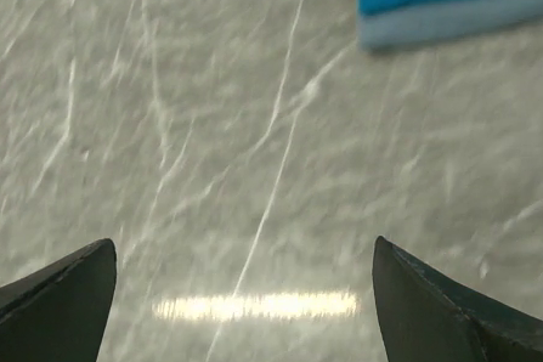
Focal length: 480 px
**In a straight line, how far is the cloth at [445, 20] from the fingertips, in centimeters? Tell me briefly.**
About 26.3 centimetres straight-line.

